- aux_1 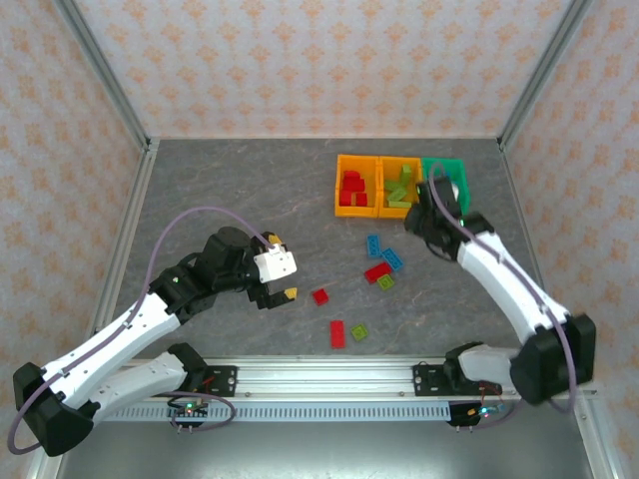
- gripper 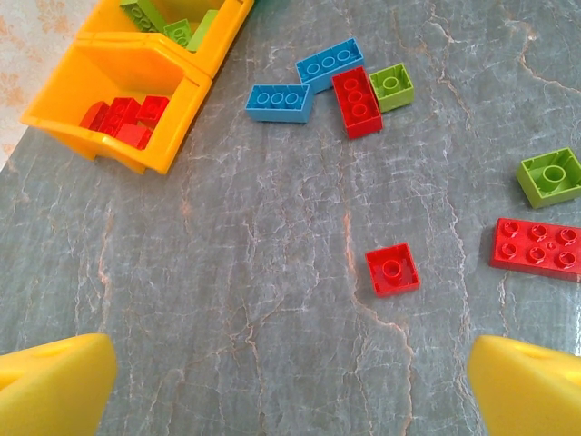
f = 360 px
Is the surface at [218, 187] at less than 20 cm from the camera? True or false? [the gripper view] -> false
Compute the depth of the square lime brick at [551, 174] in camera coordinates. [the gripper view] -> Maybe 25.4 cm.
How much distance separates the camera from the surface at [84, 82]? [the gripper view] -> Looks like 43.4 cm.
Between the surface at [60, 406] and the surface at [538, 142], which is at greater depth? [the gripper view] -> The surface at [538, 142], I'd say.
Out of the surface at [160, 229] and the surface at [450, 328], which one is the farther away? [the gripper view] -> The surface at [160, 229] is farther.
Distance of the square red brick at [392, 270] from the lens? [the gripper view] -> Approximately 26.3 cm.
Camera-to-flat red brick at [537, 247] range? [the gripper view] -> Roughly 23.5 cm from the viewpoint.
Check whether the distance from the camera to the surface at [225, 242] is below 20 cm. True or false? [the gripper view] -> false
